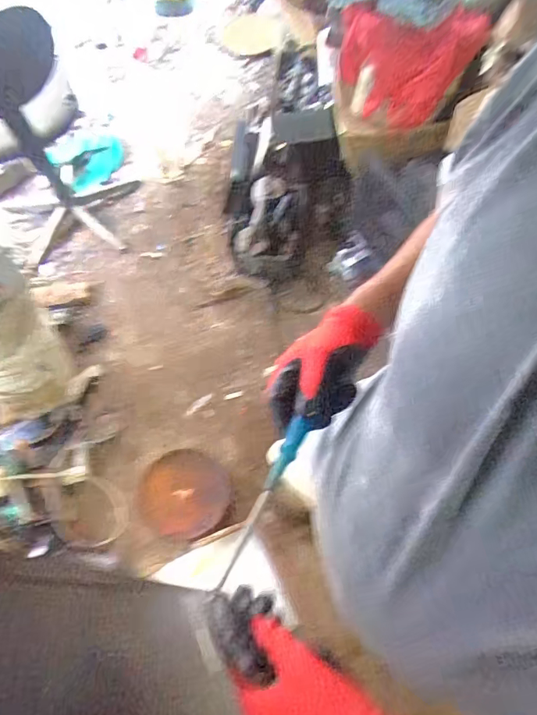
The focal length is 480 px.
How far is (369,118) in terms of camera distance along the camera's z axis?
4.447ft

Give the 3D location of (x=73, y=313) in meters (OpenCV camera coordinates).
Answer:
(-0.672, -0.154, 1.659)

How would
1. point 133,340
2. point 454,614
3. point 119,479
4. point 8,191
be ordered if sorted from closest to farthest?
point 454,614
point 119,479
point 133,340
point 8,191

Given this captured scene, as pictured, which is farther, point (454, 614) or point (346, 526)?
point (346, 526)

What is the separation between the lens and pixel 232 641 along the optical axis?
0.392 m

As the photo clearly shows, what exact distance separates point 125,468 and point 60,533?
23.6cm

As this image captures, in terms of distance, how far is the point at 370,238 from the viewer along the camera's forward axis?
4.714ft

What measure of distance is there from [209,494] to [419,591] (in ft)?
3.045

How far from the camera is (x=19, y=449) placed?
1357 mm

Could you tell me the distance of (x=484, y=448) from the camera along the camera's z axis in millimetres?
281

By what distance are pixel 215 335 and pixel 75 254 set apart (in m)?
0.617

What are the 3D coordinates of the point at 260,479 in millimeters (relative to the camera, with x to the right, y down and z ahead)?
(-24, 360, 1420)

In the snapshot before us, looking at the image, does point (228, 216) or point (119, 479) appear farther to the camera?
point (228, 216)

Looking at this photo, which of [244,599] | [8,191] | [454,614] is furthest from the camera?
[8,191]

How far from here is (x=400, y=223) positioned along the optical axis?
141.3cm

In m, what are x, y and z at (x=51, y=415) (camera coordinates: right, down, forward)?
(-0.652, 0.175, 1.448)

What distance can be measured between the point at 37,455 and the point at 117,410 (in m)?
0.247

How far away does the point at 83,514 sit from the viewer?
4.507 ft

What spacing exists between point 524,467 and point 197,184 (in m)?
1.827

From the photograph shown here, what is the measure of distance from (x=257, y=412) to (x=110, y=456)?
458 millimetres

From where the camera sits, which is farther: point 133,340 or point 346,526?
point 133,340

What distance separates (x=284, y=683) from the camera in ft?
1.193

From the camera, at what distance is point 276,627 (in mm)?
375
